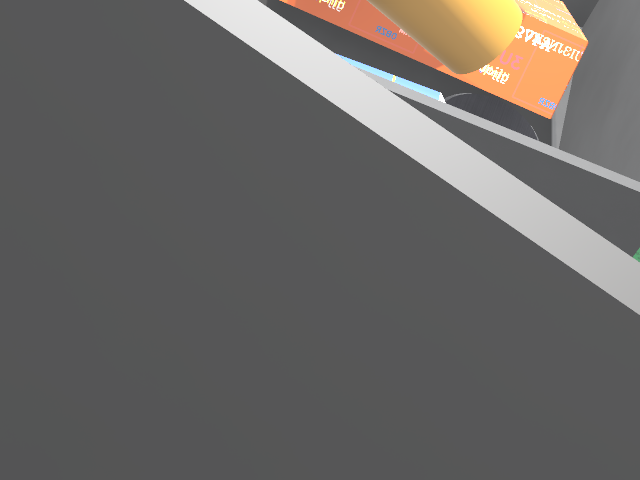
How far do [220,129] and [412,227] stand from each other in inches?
2.99

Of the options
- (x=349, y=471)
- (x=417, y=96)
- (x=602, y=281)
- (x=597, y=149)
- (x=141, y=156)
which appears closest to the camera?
(x=602, y=281)

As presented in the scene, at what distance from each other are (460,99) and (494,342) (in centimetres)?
65.7

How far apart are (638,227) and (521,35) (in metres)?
0.230

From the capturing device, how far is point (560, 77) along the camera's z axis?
115.9cm

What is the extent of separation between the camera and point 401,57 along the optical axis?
128.3cm

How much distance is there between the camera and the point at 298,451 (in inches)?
26.45

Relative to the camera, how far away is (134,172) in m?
0.626

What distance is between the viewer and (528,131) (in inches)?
48.16

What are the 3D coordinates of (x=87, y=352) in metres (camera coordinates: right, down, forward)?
(-0.096, 0.046, 0.707)

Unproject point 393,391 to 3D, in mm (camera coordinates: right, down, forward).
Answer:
(27, 55, 622)

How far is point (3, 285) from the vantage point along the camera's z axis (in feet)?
2.333

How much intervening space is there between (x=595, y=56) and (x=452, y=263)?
73.8 centimetres

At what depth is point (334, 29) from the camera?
1279mm

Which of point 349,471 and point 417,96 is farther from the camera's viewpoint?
point 417,96

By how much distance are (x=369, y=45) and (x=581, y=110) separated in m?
0.164

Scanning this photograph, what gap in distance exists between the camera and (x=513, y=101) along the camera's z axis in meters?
1.165

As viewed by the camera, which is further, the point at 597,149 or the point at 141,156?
the point at 597,149

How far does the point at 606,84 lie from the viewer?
3.932 feet

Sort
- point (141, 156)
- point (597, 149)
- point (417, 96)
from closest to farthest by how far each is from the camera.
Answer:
1. point (141, 156)
2. point (417, 96)
3. point (597, 149)

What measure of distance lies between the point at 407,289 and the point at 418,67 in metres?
0.711

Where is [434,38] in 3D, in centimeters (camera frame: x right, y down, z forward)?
(7.1, -12.4, 106.1)
